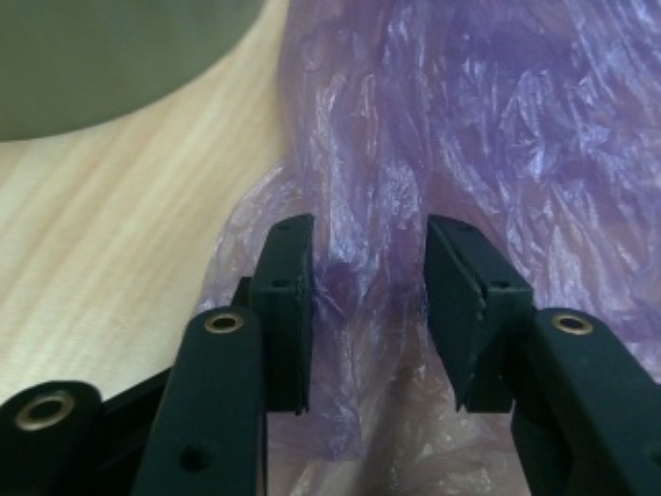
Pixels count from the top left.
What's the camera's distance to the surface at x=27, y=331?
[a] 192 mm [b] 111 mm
[b] 111 mm
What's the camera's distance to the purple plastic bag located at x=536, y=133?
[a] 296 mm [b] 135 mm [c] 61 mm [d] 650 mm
[b] 135 mm
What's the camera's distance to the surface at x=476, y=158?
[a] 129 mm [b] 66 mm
[a] 129 mm
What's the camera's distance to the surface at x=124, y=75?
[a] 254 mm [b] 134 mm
[b] 134 mm
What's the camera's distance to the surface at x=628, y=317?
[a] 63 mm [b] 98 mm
[b] 98 mm
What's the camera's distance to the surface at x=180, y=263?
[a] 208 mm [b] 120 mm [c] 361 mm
[b] 120 mm
